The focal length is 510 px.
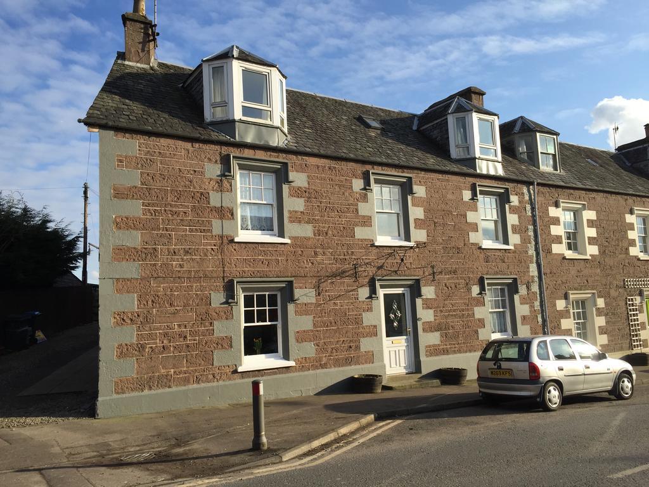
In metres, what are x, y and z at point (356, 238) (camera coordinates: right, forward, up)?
(0.87, 13.92, 0.13)

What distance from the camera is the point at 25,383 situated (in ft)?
45.2

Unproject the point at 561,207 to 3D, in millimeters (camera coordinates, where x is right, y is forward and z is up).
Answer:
(8648, 18562, 1328)

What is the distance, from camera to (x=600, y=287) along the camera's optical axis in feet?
61.5

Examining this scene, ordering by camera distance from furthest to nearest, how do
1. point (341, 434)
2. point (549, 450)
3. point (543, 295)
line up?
point (543, 295)
point (341, 434)
point (549, 450)

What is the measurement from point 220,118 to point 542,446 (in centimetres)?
998

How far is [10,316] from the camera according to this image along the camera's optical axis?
19.6 metres

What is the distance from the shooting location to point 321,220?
1345 centimetres

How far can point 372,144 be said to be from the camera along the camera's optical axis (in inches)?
613

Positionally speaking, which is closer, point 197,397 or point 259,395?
point 259,395

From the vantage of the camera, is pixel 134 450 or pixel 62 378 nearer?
pixel 134 450

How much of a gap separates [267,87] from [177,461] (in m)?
9.52

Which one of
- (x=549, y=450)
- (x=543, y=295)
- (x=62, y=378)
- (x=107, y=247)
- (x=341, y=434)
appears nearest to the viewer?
(x=549, y=450)

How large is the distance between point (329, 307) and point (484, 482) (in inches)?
302

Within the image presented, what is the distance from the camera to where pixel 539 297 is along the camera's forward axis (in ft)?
56.0

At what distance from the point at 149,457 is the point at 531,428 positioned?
610 centimetres

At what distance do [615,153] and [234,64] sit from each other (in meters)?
20.6

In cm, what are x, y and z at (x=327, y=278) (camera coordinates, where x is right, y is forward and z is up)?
(7, 1327, -90)

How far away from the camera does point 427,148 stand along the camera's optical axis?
16938 millimetres

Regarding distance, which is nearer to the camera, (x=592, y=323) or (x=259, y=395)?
(x=259, y=395)

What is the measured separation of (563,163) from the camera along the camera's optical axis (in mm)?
20797

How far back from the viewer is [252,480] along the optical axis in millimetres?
6246

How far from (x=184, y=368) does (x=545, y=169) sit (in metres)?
15.0
